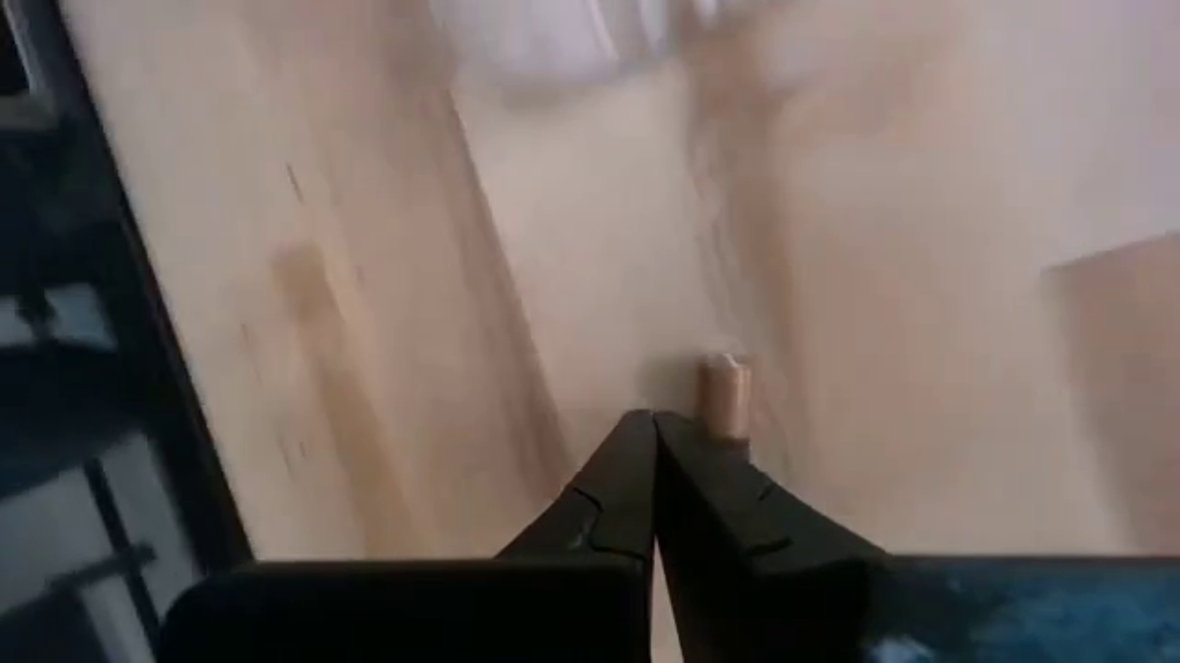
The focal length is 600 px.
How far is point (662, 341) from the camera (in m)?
0.126
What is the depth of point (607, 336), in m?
0.129
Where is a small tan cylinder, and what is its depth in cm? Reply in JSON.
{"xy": [725, 398], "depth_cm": 11.9}
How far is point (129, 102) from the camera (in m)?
0.155
